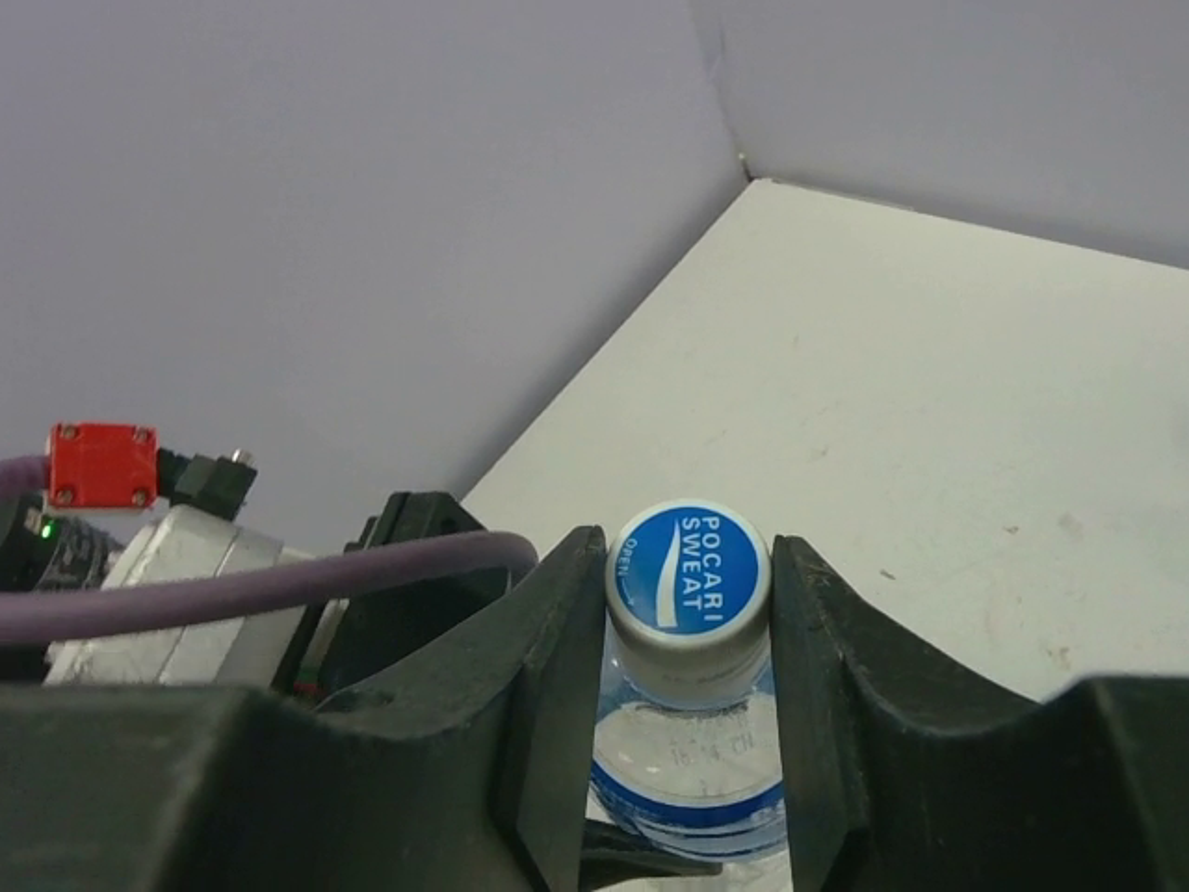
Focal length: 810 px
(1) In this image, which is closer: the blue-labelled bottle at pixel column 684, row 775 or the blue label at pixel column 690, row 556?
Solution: blue label
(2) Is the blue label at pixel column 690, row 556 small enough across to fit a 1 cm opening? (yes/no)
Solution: no
